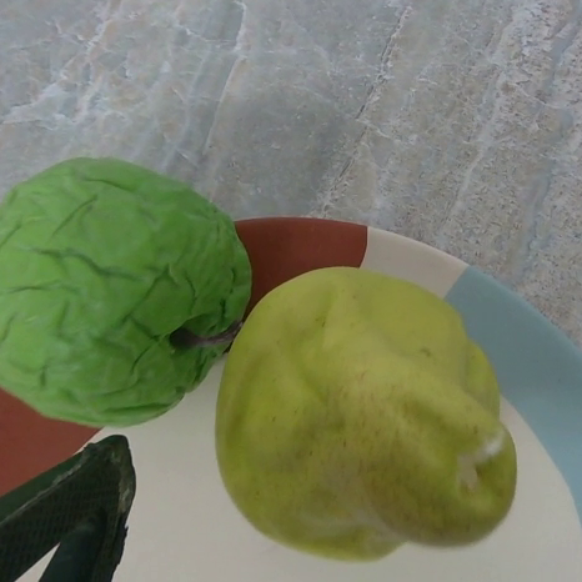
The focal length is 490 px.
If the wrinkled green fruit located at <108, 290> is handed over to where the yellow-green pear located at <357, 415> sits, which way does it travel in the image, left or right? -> right
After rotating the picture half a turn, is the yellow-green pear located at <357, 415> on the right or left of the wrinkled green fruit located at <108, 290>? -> left
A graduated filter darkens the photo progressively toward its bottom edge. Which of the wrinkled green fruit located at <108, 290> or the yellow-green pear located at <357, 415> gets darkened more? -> the yellow-green pear
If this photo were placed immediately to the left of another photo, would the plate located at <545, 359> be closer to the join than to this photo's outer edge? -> yes
